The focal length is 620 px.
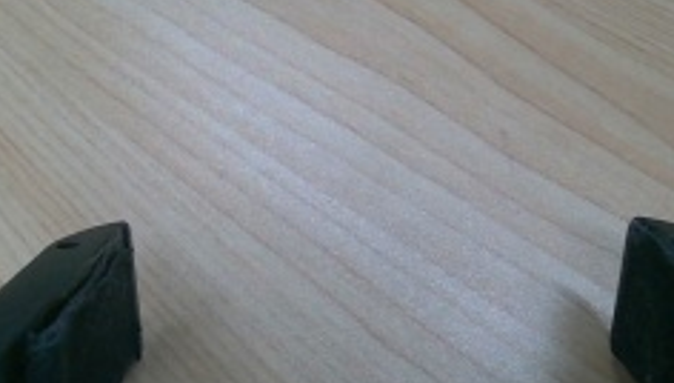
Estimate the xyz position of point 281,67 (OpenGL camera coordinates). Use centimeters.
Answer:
(-1.2, 2.6, -13.1)

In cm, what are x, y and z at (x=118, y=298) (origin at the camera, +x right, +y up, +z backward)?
(-2.9, -1.4, -8.1)

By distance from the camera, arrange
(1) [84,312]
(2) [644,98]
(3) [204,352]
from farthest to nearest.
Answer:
(2) [644,98] → (3) [204,352] → (1) [84,312]

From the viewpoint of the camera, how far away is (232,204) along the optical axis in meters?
0.114

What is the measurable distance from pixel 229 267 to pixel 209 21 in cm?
5.9

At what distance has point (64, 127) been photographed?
0.400 ft

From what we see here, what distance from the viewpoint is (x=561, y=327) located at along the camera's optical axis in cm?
10.4

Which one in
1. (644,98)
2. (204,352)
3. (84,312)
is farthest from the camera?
(644,98)

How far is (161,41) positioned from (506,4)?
77 millimetres

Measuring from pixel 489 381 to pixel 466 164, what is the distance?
0.041 m

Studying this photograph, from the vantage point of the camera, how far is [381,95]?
0.128 m

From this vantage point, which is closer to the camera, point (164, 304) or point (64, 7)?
point (164, 304)

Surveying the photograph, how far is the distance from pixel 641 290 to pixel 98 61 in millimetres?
111

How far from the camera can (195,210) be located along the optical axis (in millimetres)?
113

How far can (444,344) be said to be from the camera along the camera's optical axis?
0.334 ft

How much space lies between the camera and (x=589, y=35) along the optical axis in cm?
13.8

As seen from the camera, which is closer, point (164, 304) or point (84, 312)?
point (84, 312)

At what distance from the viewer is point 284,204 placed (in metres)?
0.114

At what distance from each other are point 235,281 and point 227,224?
1.1cm

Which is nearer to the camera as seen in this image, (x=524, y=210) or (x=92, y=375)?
(x=92, y=375)

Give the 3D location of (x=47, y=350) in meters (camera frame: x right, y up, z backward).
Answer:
(-0.029, -0.016, -0.061)

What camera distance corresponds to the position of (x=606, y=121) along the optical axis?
126 millimetres

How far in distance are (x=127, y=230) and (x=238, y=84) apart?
51 mm
